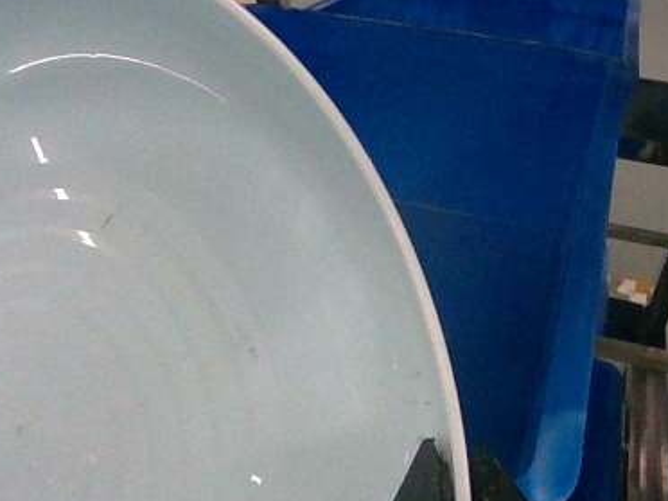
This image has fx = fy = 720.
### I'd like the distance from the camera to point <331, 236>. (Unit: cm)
10.6 centimeters.

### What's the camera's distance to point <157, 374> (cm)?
12.4 centimeters.

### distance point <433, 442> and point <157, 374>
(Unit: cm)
5.5 centimeters.

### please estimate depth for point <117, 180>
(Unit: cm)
13.2 centimeters.

